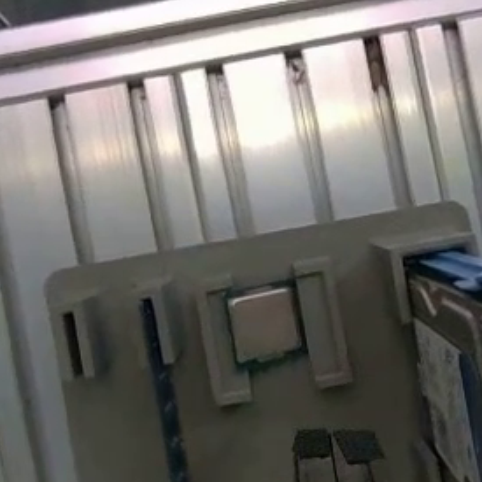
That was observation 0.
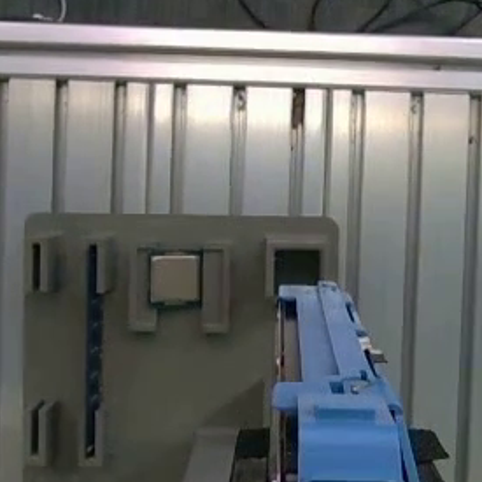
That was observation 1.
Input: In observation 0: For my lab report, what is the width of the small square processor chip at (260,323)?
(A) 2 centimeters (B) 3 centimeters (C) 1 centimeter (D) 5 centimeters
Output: (B)
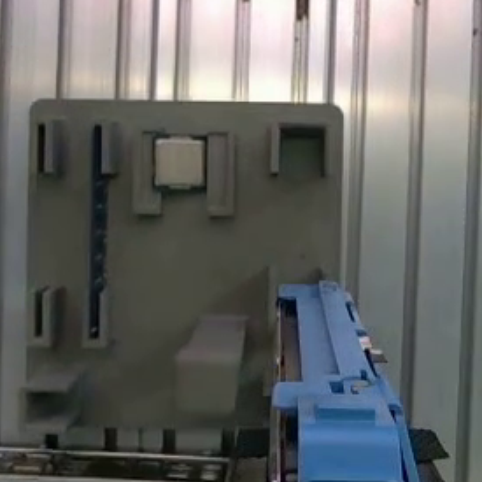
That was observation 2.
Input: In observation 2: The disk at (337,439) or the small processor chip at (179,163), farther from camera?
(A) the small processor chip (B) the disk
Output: (A)
